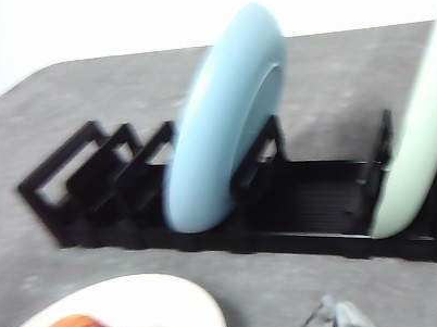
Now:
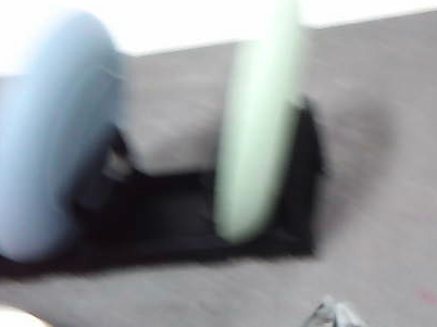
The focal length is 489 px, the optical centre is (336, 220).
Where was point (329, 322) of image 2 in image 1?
on the gripper
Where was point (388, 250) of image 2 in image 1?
out of view
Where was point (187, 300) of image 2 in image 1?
[328, 289]
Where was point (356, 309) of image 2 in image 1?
out of view
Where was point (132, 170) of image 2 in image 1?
[282, 158]
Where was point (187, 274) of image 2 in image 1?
[328, 263]
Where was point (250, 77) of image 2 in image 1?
[426, 88]
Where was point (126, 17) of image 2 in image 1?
[277, 6]
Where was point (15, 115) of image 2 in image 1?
[206, 110]
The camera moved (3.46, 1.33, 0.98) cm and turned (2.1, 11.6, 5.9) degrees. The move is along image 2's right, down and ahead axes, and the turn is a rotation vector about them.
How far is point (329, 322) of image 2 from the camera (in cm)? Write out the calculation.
Same point in image 1: it moves with the camera, so can't triangulate
Depth by eye ≈ 11.5 cm
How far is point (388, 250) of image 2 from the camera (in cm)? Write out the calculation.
Same point in image 1: out of view, so can't triangulate
Depth by eye ≈ 37.5 cm
